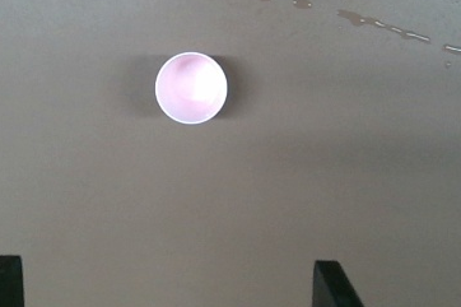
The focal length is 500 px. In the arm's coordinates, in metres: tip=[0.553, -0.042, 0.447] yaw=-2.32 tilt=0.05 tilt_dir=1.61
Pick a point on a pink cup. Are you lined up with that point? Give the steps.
Pink cup: at (192, 87)
Going straight down, the gripper lands at: (204, 109)
Offset right in the image ≈ -0.014 m
Offset up in the image ≈ 0.024 m
Image right, in the arm's axes = (cos(yaw), sin(yaw)) = (cos(-2.32), sin(-2.32)) = (-0.681, -0.732)
Image up, in the arm's axes = (-sin(yaw), cos(yaw)) = (0.732, -0.681)
Move = offset right * image right + offset up * image up = -0.014 * (-0.681, -0.732) + 0.024 * (0.732, -0.681) = (0.027, -0.006) m
Goal = tip + move = (0.553, -0.042) + (0.027, -0.006) = (0.580, -0.048) m
Distance to move = sqrt(0.027^2 + (-0.006)^2) = 0.028 m
Lined up (within 0.02 m)? 0.028 >= 0.02, so no
